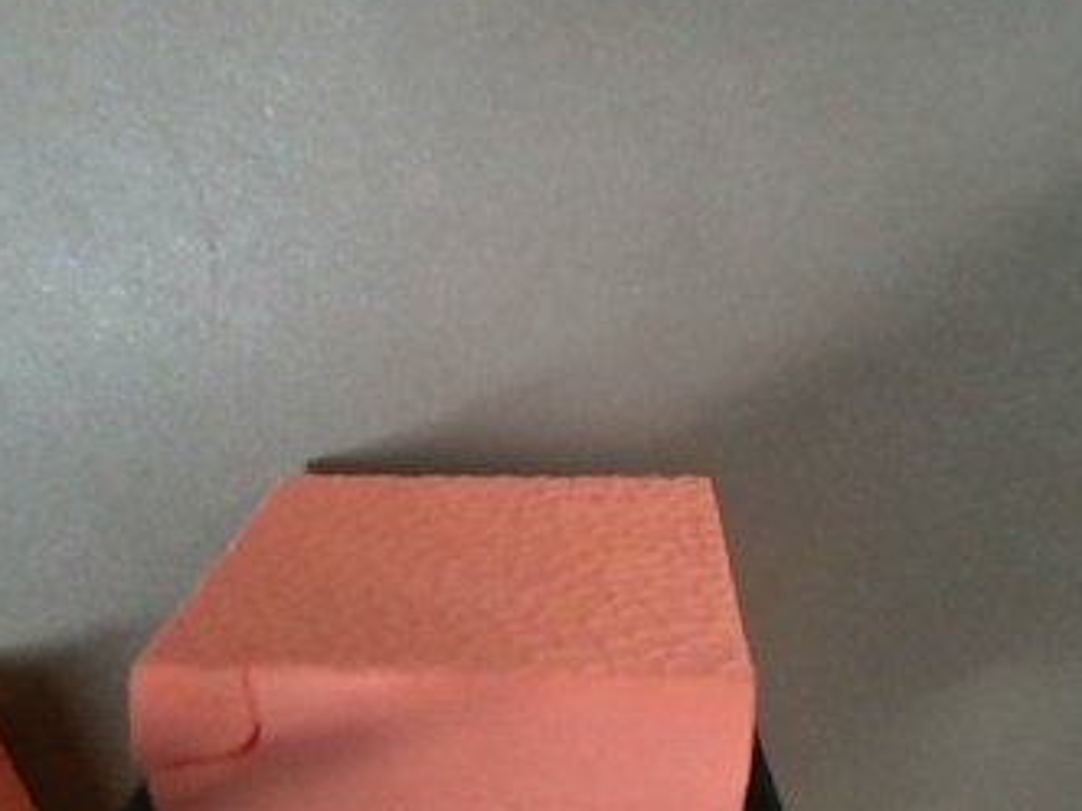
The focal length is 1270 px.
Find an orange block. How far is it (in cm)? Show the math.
Location: (442, 721)
Endpoints: (155, 791), (740, 791)
Size in the image = 740 - 155 = 585 px
Physical size: about 5.8 cm
Depth = focal length * physical size / size in the image = 1270 * 5.8 / 585 = 12.6 cm
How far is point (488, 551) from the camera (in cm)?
15.3
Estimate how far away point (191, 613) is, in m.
0.14
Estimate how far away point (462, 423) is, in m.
0.18
